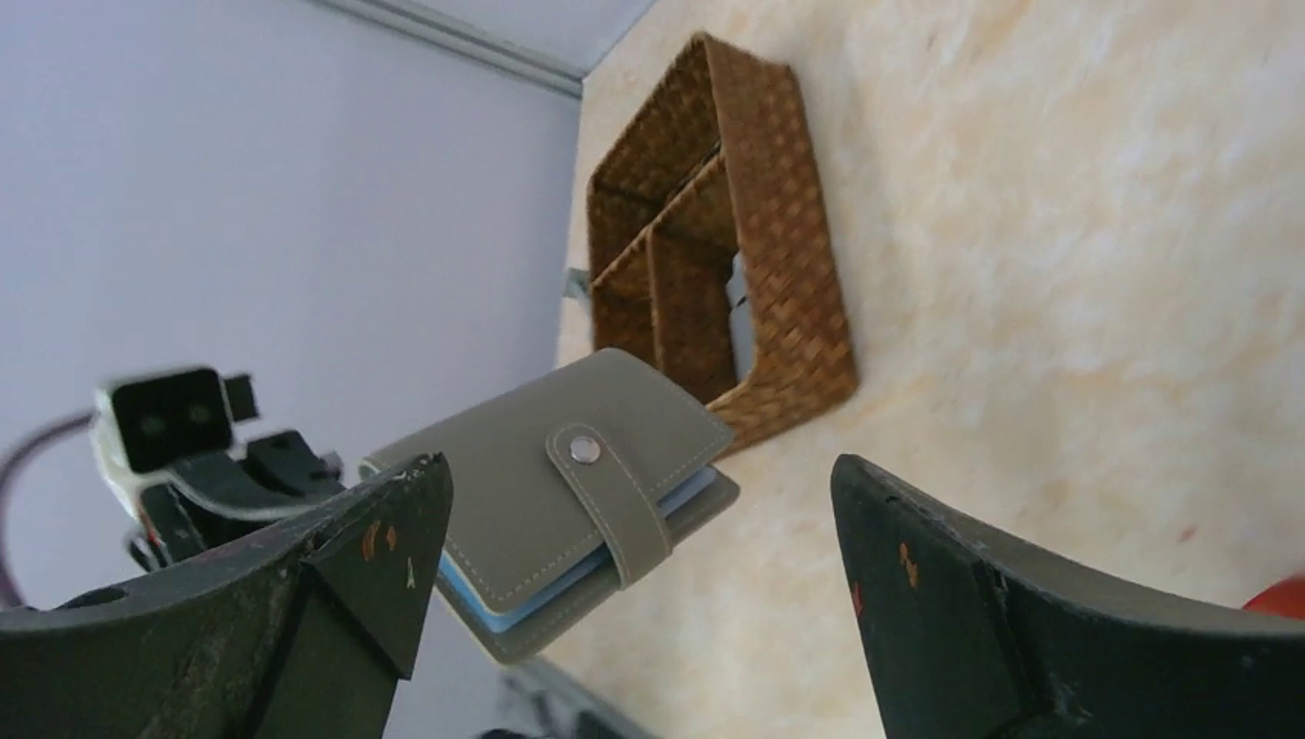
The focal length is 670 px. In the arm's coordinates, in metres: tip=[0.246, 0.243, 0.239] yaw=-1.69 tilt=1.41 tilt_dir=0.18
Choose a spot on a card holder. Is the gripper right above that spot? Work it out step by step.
Card holder: at (591, 484)
Where the gripper would land: (1153, 530)
Error right in the picture ≈ -0.056 m
Error up in the picture ≈ 0.007 m
Picture right, in the arm's axes = (cos(yaw), sin(yaw)) = (cos(-1.69), sin(-1.69)) = (-0.119, -0.993)
Picture up, in the arm's axes = (-sin(yaw), cos(yaw)) = (0.993, -0.119)
Move = error right · picture right + error up · picture up = -0.056 · (-0.119, -0.993) + 0.007 · (0.993, -0.119) = (0.014, 0.055) m
Goal = tip + move = (0.246, 0.243) + (0.014, 0.055) = (0.260, 0.298) m
Length of the move = √(0.014² + 0.055²) = 0.057 m
Lined up (within 0.02 m)? 0.057 ≥ 0.02, so no
